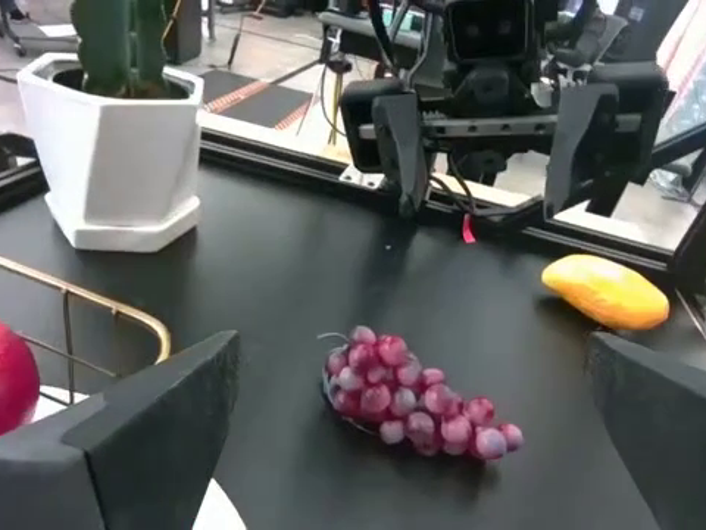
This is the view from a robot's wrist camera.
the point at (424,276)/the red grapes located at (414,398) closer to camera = the red grapes located at (414,398)
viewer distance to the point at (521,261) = 54.5 cm
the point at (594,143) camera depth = 26.0 cm
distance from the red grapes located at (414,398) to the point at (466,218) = 33.0 cm
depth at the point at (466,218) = 57.9 cm
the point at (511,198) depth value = 67.4 cm
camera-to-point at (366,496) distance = 27.4 cm
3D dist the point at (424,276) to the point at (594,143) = 24.8 cm
